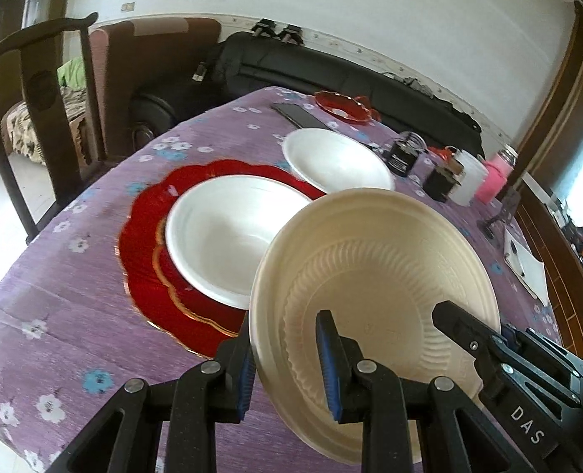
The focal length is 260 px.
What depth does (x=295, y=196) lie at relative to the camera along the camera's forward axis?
0.758 ft

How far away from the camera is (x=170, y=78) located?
115.5cm

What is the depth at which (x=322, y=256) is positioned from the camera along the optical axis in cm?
14.4

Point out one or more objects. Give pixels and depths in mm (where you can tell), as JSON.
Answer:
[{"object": "red plate", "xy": [143, 237], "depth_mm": 171}, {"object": "purple tablecloth", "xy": [59, 295]}, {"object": "white bowl", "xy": [226, 237], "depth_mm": 226}, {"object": "cream plate", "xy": [373, 299], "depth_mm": 152}]

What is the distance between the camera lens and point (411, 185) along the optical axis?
1.516 feet

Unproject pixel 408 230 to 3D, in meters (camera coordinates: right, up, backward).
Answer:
(0.072, 0.004, -0.148)

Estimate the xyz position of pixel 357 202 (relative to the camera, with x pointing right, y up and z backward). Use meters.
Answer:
(0.037, 0.019, -0.139)

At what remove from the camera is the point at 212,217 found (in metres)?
0.216

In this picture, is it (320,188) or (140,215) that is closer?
(140,215)

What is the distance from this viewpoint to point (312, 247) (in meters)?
0.136

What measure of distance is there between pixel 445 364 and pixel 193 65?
5.878ft

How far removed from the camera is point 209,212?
21.2 cm

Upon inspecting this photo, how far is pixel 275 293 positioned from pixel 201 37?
5.815 feet

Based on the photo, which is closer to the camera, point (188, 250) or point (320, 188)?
point (188, 250)

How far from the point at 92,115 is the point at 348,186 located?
2.533 ft

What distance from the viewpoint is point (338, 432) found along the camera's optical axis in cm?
8.2

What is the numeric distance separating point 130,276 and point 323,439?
0.145m

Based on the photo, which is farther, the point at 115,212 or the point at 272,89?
the point at 272,89
